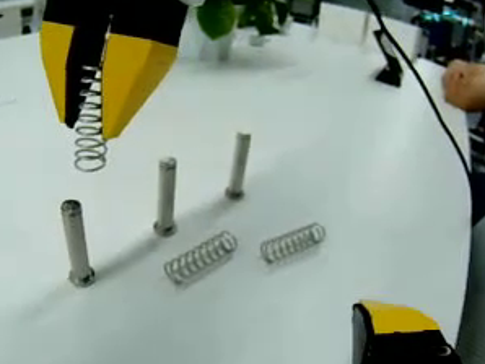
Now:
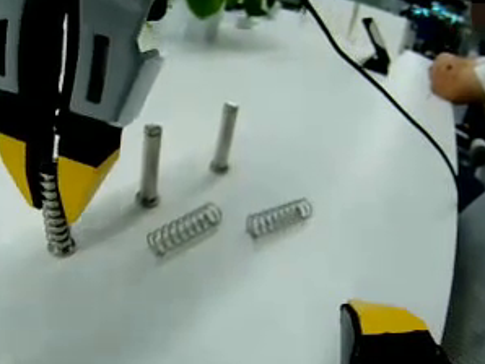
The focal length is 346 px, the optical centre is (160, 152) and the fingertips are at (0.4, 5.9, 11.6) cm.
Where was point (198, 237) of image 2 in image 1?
[214, 264]
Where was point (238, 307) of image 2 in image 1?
[252, 332]
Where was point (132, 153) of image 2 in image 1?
[149, 182]
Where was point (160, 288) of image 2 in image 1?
[176, 314]
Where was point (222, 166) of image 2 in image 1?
[236, 192]
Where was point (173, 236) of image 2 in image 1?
[189, 264]
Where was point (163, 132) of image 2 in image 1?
[178, 164]
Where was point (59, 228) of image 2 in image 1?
[79, 255]
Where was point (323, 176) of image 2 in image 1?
[336, 195]
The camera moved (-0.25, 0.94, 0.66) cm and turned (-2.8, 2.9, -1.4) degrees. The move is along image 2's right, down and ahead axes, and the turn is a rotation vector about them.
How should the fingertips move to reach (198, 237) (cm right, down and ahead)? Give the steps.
Match in image 1: (214, 264)
Lens distortion: small
Without the rotation = (214, 264) rotated by (2.8, -2.9, 1.4) degrees = (193, 246)
Parallax in y = 246 - 237 = 9 px, too small to triangulate
Depth by eye ≈ 22.2 cm
Right of the camera ≈ 2.5 cm
Down from the camera ≈ 5.6 cm
From the fingertips = (right, down, depth) - fingertips = (2.5, 5.6, 22.2) - (0.4, 5.9, 11.6) = (2.1, -0.3, 10.6) cm
Between the fingers? no
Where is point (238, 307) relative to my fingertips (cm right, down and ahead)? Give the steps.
Match in image 1: (252, 332)
Lens distortion: too large to triangulate
Depth by eye ≈ 17.5 cm
Right of the camera ≈ 4.3 cm
Down from the camera ≈ 8.7 cm
From the fingertips = (right, down, depth) - fingertips = (4.3, 8.7, 17.5) - (0.4, 5.9, 11.6) = (3.9, 2.8, 5.9) cm
Between the fingers? no
